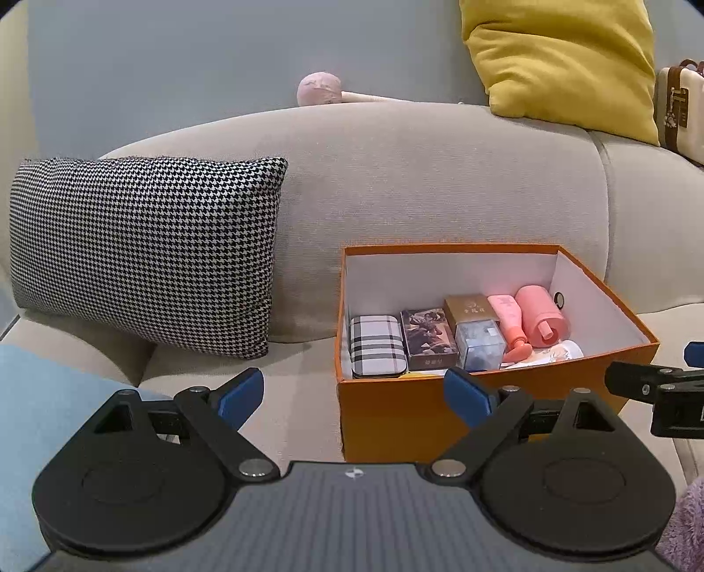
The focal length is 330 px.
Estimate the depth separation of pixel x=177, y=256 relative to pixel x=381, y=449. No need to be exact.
3 inches
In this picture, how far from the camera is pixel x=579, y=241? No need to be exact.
15 inches
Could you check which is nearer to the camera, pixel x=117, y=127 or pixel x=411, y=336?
Pixel x=411, y=336
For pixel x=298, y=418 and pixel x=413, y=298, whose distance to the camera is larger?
Pixel x=413, y=298
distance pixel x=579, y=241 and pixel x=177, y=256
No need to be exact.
20 inches
